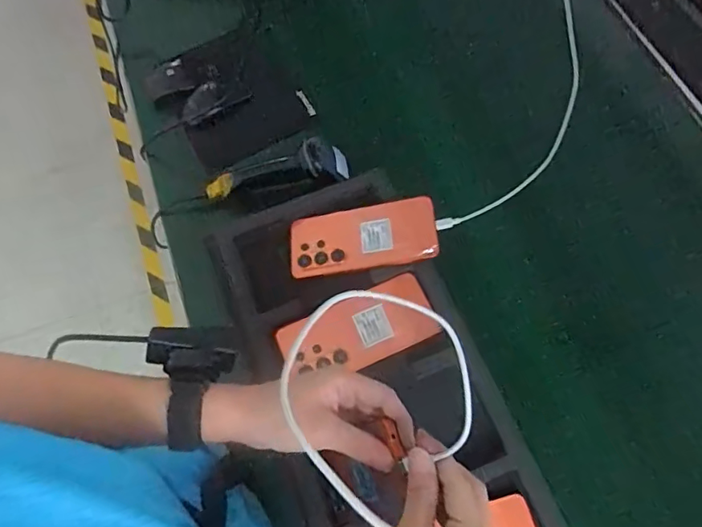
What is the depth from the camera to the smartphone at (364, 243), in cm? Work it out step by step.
Edge pixels: (289, 255), (436, 227)
Real span parallel to the image plane: about 17.2 cm
Span in the image = sqrt((436 - 289)^2 + (255 - 227)^2) = 150 px
Focal length: about 510 px
Depth = focal length * real span / span in the image = 510 * 17.2 / 150 = 58.5 cm
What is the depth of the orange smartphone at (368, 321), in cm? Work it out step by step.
Edge pixels: (283, 357), (424, 293)
Real span parallel to the image plane: about 17.0 cm
Span in the image = sqrt((424 - 283)^2 + (357 - 293)^2) = 155 px
Depth = focal length * real span / span in the image = 510 * 17.0 / 155 = 55.9 cm
